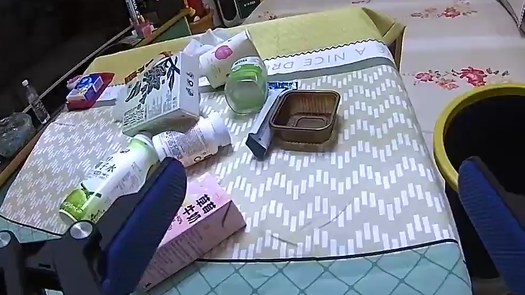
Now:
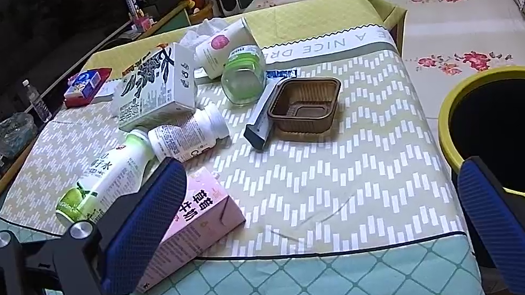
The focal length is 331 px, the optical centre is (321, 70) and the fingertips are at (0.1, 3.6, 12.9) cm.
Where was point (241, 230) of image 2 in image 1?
[242, 233]
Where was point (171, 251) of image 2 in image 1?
[173, 252]
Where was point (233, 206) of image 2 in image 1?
[235, 211]
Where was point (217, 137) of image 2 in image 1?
[220, 144]
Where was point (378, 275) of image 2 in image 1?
[373, 279]
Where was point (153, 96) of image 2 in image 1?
[158, 103]
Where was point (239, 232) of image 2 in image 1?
[240, 235]
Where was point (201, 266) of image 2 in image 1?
[203, 267]
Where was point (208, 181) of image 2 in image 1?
[212, 186]
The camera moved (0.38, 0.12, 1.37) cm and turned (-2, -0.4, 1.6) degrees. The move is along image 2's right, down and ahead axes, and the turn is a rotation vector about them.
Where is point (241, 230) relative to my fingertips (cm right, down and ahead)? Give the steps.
Match in image 1: (242, 233)
Lens distortion: too large to triangulate
Depth ~ 24.6 cm
Right of the camera ~ -6.6 cm
Down from the camera ~ 13.3 cm
From the fingertips = (right, down, depth) - fingertips = (-6.6, 13.3, 24.6) - (0.1, 3.6, 12.9) = (-6.7, 9.7, 11.7) cm
Would the fingertips close on that exact spot? no
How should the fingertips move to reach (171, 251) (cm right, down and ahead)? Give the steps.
Match in image 1: (173, 252)
Lens distortion: too large to triangulate
Depth ~ 20.7 cm
Right of the camera ~ -11.6 cm
Down from the camera ~ 14.0 cm
From the fingertips = (right, down, depth) - fingertips = (-11.6, 14.0, 20.7) - (0.1, 3.6, 12.9) = (-11.7, 10.4, 7.8) cm
Would the fingertips close on that exact spot? no
